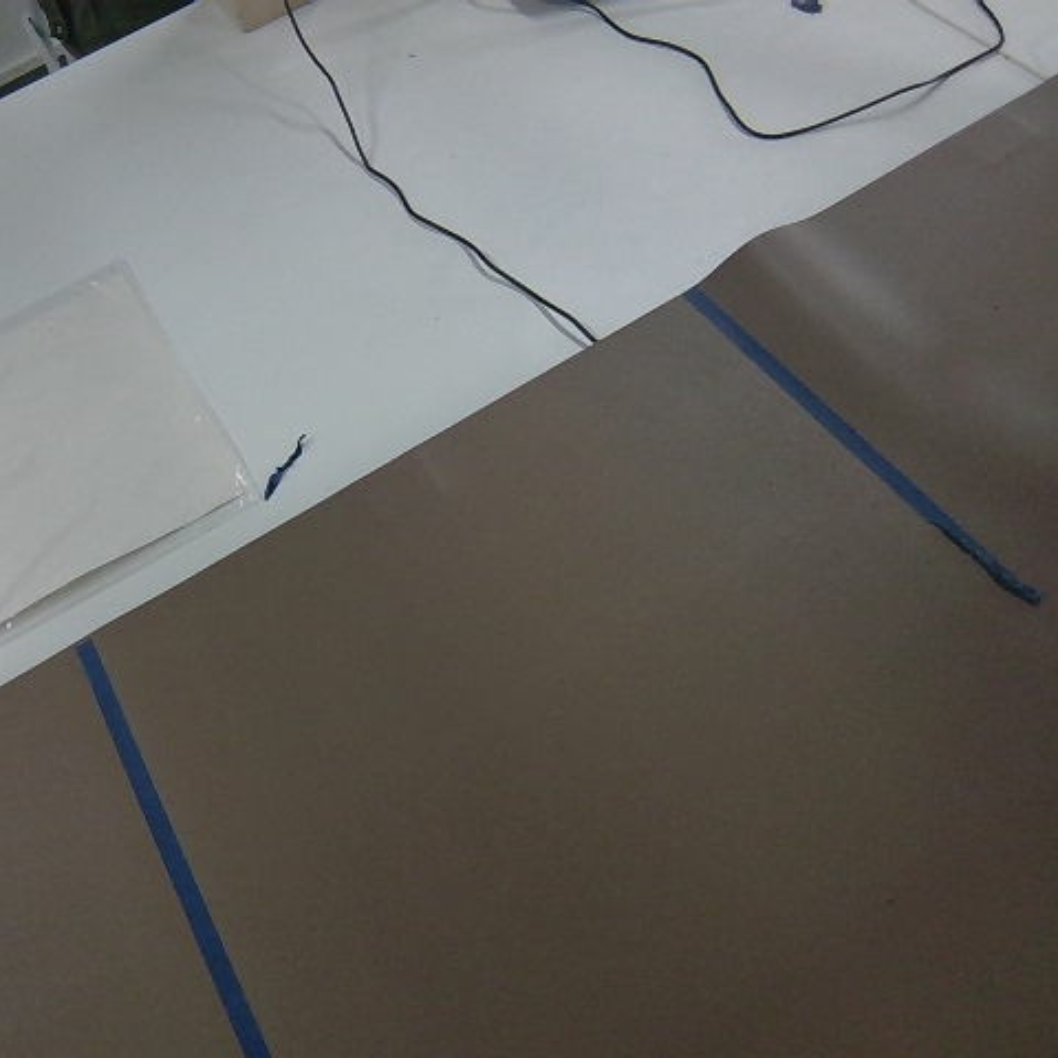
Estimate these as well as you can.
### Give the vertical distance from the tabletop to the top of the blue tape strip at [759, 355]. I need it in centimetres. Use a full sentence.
The top of the blue tape strip at [759, 355] is 10.7cm above the tabletop.

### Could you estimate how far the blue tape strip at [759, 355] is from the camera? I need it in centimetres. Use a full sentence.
The distance from the camera to the blue tape strip at [759, 355] is 57.6cm.

